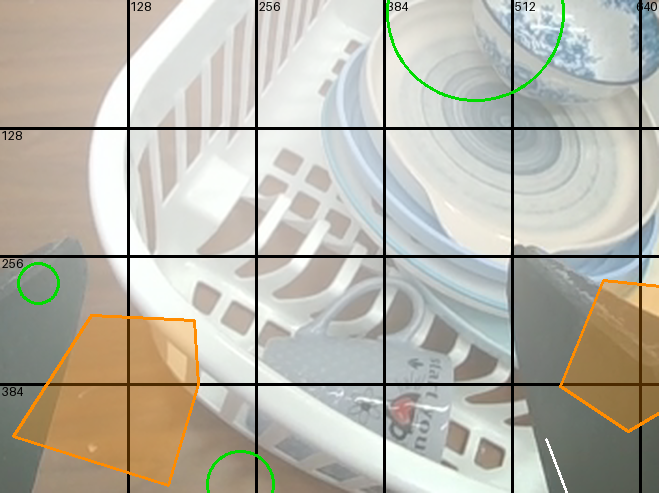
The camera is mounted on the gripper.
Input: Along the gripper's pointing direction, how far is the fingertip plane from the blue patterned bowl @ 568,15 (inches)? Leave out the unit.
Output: 11.5
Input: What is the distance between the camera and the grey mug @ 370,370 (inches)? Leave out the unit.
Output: 13.0
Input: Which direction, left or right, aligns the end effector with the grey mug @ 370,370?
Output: right
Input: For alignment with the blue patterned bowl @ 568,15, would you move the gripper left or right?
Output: right
